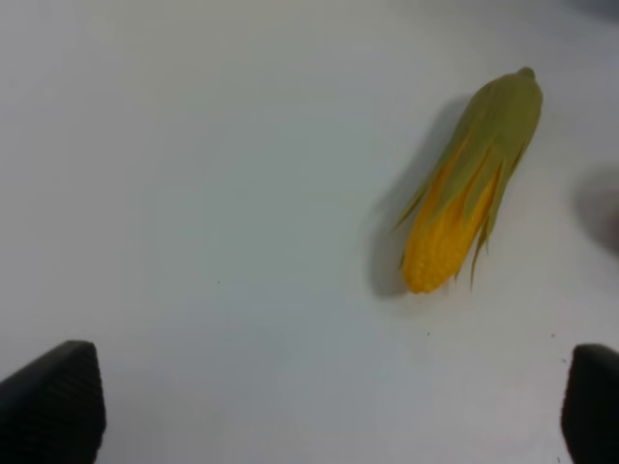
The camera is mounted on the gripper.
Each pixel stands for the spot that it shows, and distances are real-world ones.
the spot at pixel (x=456, y=284)–the spot at pixel (x=55, y=117) distance ... 24.6 cm
the spot at pixel (x=522, y=271) ↔ the spot at pixel (x=396, y=114) distance ... 11.9 cm
estimated depth of the spot at pixel (x=522, y=271) ... 34.1 cm
the spot at pixel (x=456, y=284) z distance from camera ... 33.0 cm
